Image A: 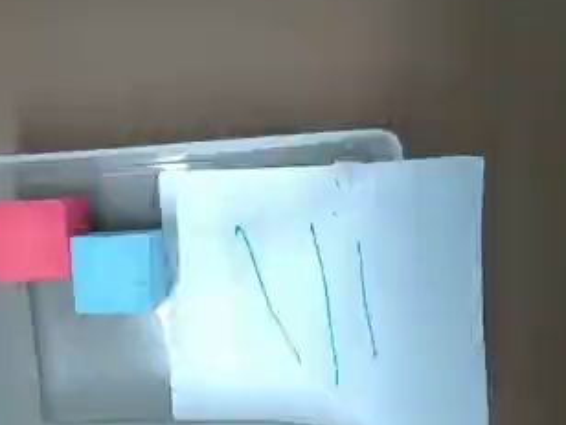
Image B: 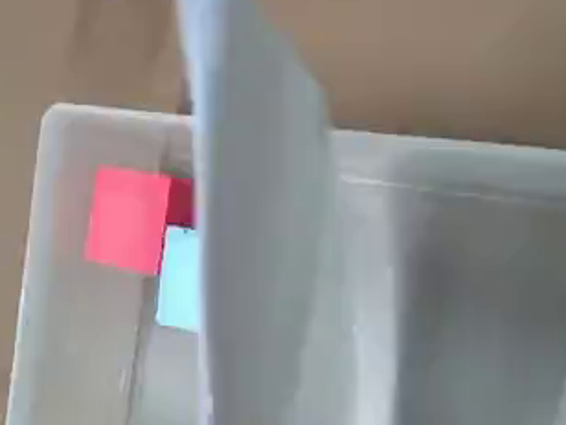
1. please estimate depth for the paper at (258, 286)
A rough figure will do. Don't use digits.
Five inches
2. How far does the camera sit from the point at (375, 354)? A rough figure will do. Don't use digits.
Seventeen inches
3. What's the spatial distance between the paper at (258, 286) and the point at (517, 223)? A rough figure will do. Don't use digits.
Eleven inches
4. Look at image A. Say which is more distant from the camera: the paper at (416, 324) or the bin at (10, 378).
The bin
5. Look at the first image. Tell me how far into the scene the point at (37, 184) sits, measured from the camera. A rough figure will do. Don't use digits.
Twenty-four inches
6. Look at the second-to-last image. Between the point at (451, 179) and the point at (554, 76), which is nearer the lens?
The point at (451, 179)
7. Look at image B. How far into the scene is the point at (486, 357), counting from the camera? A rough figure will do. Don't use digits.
Fifteen inches
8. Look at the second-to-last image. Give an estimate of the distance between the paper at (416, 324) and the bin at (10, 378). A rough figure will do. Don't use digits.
Thirteen inches
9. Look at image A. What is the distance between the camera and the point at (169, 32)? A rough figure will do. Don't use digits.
Twenty-three inches
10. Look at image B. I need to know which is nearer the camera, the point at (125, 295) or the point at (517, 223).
The point at (517, 223)
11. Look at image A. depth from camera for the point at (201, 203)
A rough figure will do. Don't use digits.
Twenty-four inches
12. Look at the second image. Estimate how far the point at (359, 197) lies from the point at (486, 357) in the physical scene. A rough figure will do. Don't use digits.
Five inches
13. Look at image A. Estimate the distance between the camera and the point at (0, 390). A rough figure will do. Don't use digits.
Twenty-one inches
